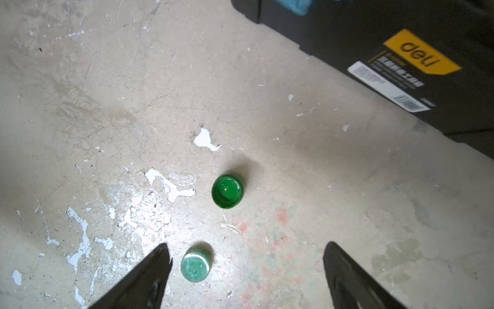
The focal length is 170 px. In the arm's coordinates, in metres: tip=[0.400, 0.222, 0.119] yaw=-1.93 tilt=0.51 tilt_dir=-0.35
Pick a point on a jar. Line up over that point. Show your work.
Jar: pixel (228, 191)
Going straight down, the gripper lands at: (247, 205)
Offset right in the picture: about -0.020 m
Offset up in the picture: about 0.018 m
Picture right, in the arm's axes = (cos(yaw), sin(yaw)) = (cos(-1.93), sin(-1.93)) = (-0.352, -0.936)
Picture up, in the arm's axes = (-sin(yaw), cos(yaw)) = (0.936, -0.352)
Move = offset right * picture right + offset up * picture up = -0.020 * (-0.352, -0.936) + 0.018 * (0.936, -0.352) = (0.024, 0.012) m
New position = tip + move = (0.400, 0.222) + (0.024, 0.012) = (0.424, 0.234) m
Distance to move = sqrt(0.024^2 + 0.012^2) = 0.027 m
Lined up to begin with (within 0.02 m)? 0.027 >= 0.02, so no
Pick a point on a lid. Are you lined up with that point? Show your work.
Lid: pixel (195, 267)
Going straight down, the gripper lands at: (247, 205)
Offset right in the picture: about -0.059 m
Offset up in the picture: about -0.063 m
Picture right, in the arm's axes = (cos(yaw), sin(yaw)) = (cos(-1.93), sin(-1.93)) = (-0.352, -0.936)
Picture up, in the arm's axes = (-sin(yaw), cos(yaw)) = (0.936, -0.352)
Move = offset right * picture right + offset up * picture up = -0.059 * (-0.352, -0.936) + (-0.063) * (0.936, -0.352) = (-0.038, 0.077) m
New position = tip + move = (0.400, 0.222) + (-0.038, 0.077) = (0.362, 0.299) m
Distance to move = sqrt((-0.038)^2 + 0.077^2) = 0.086 m
Lined up (within 0.02 m)? 0.086 >= 0.02, so no
